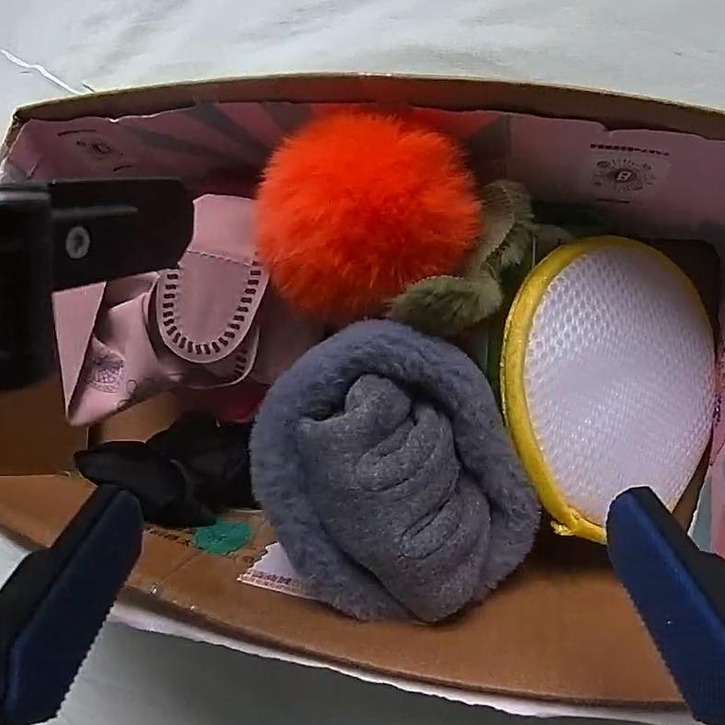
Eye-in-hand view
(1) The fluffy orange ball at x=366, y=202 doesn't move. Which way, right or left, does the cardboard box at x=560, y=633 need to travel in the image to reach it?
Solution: left
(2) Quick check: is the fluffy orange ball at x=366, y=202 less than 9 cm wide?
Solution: yes
